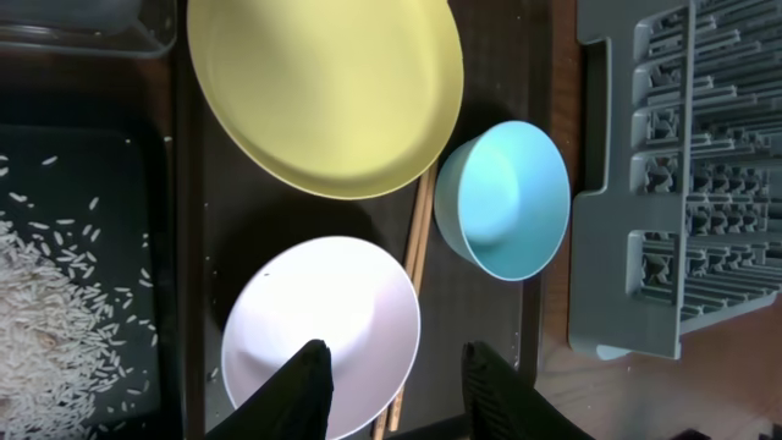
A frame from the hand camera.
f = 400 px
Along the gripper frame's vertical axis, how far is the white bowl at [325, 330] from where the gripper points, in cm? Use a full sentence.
The up/down move of the end effector in its own frame that lines it up with the white bowl at [325, 330] is 11.6 centimetres down.
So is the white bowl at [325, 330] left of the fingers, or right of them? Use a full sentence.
From the hand's current position, the white bowl at [325, 330] is to the left.
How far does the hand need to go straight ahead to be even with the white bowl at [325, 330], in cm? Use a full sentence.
To be level with the white bowl at [325, 330], the gripper must still advance 14.1 centimetres.
